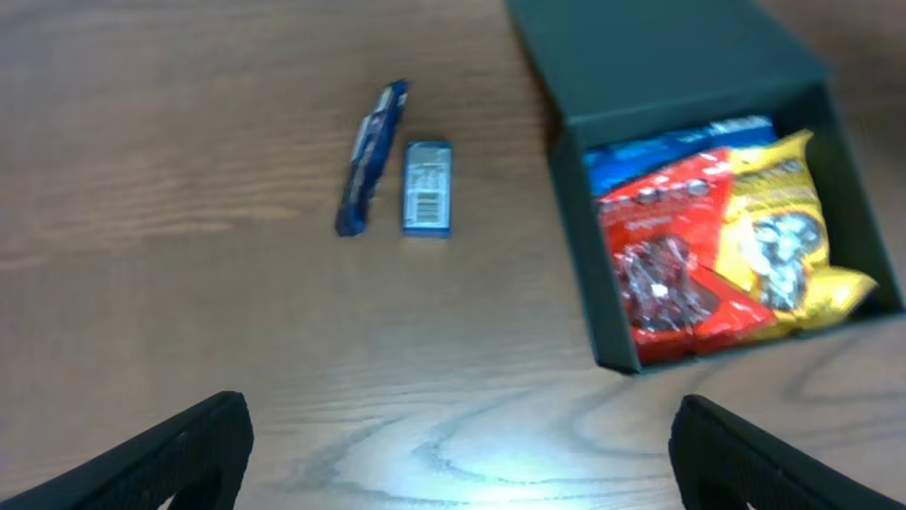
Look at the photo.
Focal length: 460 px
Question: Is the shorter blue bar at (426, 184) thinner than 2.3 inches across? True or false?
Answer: True

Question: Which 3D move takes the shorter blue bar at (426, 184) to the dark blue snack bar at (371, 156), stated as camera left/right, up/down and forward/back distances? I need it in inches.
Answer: Left by 1.8 inches; up by 0.9 inches; forward by 0.0 inches

